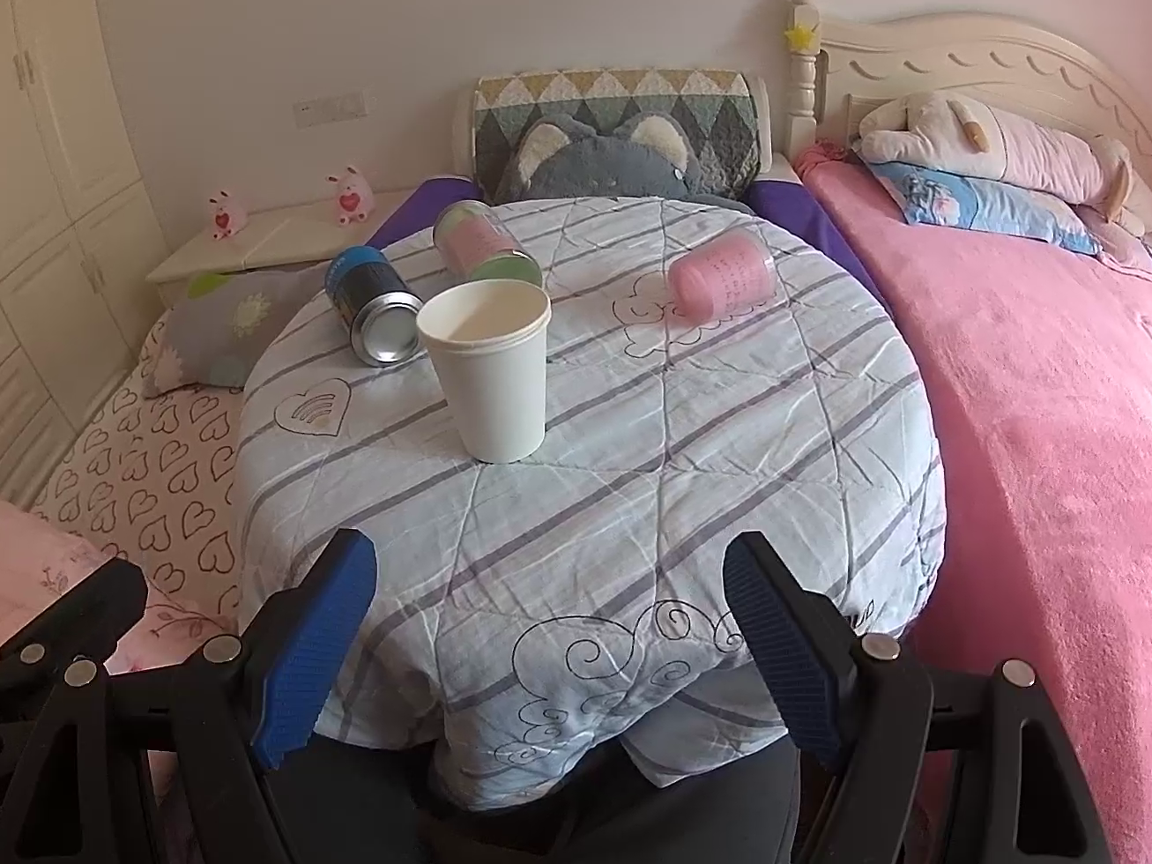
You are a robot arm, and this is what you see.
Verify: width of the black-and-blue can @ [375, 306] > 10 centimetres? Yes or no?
No.
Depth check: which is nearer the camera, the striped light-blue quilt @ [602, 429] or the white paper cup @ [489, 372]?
The white paper cup.
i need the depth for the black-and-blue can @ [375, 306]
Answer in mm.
Roughly 391 millimetres.
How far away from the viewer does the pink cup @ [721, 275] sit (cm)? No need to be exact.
Roughly 39 centimetres.
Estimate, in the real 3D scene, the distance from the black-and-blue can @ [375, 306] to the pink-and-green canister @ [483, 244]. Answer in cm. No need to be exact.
Roughly 11 centimetres.
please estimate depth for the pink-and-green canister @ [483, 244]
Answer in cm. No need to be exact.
Roughly 43 centimetres.
